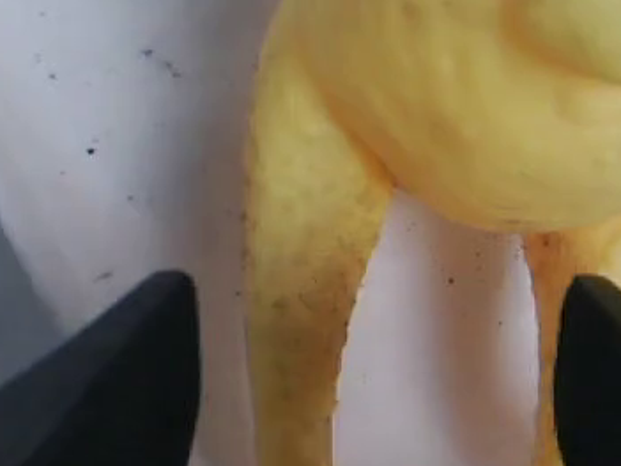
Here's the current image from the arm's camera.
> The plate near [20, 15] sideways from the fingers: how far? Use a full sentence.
The arm's lateral step to align the jaws with the plate near [20, 15] is 7.3 centimetres left.
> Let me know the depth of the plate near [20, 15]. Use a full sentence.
The depth of the plate near [20, 15] is 18.3 centimetres.
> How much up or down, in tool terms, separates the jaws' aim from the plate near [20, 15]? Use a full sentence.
In the gripper frame, the vertical correction needed to align with the plate near [20, 15] is 3.3 centimetres up.
